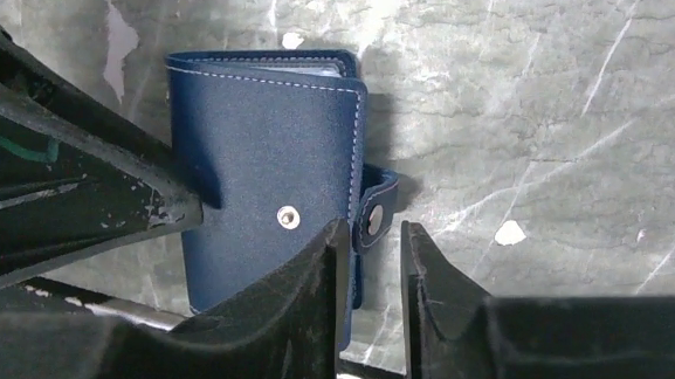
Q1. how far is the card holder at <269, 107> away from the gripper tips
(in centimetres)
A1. My estimate: 5.9 centimetres.

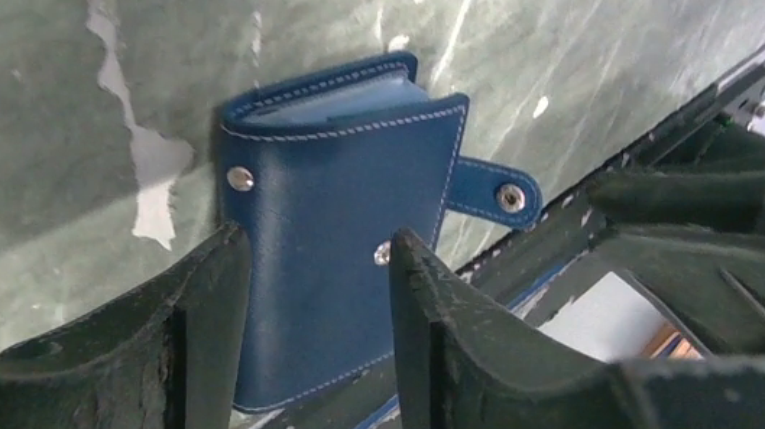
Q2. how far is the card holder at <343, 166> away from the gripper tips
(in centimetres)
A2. My estimate: 2.7 centimetres.

